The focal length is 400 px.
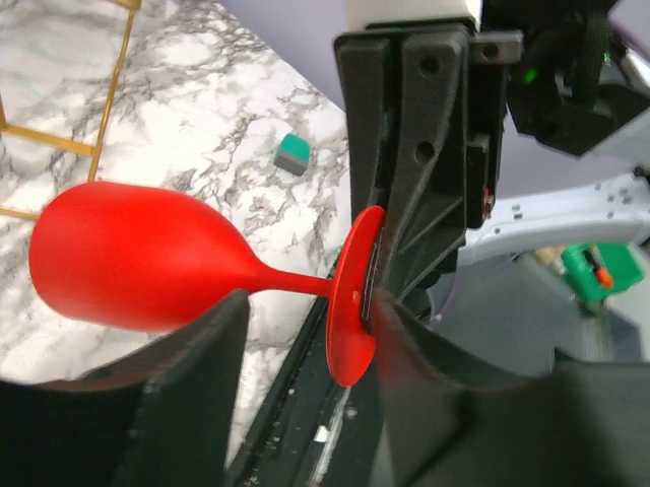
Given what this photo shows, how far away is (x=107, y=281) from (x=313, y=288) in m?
0.094

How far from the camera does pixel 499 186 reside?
0.731 meters

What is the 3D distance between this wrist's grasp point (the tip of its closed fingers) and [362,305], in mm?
30

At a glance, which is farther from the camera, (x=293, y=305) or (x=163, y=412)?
(x=293, y=305)

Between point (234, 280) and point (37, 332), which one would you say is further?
point (37, 332)

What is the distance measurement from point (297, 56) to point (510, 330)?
58.3 centimetres

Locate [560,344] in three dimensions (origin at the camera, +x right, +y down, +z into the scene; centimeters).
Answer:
(42.2, 17.5, 71.8)

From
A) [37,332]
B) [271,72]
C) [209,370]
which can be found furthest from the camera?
[271,72]

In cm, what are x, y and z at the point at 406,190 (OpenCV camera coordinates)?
(3.3, -2.4, 16.7)

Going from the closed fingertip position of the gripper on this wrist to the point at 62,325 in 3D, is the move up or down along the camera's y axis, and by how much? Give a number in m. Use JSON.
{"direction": "down", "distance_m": 0.047}

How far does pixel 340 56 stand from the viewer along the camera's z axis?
166 millimetres

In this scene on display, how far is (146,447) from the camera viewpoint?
6.2 cm

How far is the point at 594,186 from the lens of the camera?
40.5cm

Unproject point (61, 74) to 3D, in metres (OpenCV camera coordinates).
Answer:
(-0.295, -0.192, 0.434)

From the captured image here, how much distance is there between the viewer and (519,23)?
203 mm

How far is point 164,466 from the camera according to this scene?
0.070 m

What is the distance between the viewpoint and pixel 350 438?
1.405 ft

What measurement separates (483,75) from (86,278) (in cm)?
19.8

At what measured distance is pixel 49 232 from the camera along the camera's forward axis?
18.9cm

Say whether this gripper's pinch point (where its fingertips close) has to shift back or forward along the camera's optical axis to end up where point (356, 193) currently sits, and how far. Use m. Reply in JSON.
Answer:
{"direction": "forward", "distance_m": 0.030}

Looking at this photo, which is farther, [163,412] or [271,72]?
[271,72]

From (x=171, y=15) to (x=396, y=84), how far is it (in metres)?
0.538

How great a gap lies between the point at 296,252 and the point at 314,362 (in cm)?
13.6

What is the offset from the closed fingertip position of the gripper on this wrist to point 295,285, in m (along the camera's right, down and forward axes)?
(-0.008, -0.002, 0.028)

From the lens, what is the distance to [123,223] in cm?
18.1

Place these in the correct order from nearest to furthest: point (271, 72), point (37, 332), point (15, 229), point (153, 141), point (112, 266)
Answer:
point (112, 266), point (37, 332), point (15, 229), point (153, 141), point (271, 72)

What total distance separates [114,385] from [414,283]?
0.152 meters
